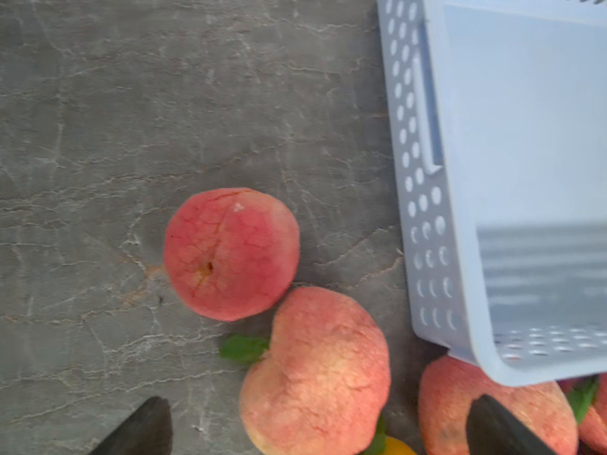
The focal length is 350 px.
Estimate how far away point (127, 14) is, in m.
0.22
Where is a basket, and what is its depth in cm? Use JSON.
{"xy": [595, 33], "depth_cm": 30.4}
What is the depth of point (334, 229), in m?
0.22
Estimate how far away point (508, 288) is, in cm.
23.8
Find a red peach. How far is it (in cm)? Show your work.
Pixel: (232, 232)
Edges: (164, 254), (299, 254)
Apparent span = 299 - 164 = 135 px
Real span ≈ 6.3 cm
Distance = focal length · real span / apparent span = 350 · 6.3 / 135 = 16.3 cm
